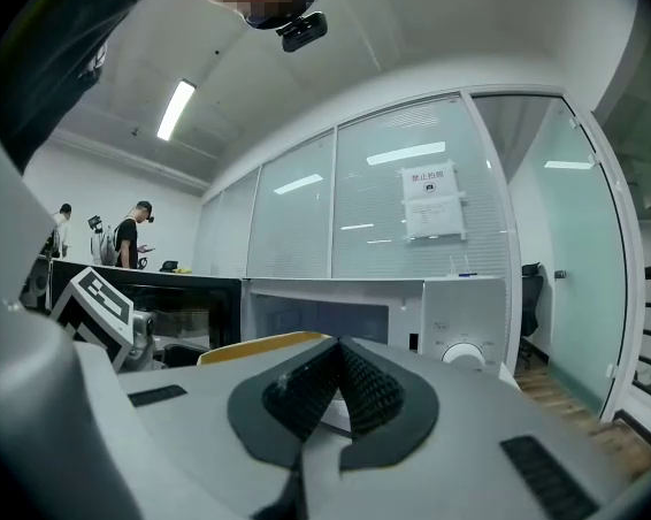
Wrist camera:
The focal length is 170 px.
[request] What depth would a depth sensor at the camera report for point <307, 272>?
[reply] 1.29 m or so.
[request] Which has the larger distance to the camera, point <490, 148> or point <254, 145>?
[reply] Point <254, 145> is further away.
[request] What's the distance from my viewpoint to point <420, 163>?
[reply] About 0.89 m.
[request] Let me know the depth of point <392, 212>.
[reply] I'd estimate 0.97 m.
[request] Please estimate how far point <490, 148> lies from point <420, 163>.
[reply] Roughly 0.44 m in a straight line.
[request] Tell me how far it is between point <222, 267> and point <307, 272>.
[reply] Just about 1.48 m.
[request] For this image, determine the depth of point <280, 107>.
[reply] About 1.94 m from the camera.
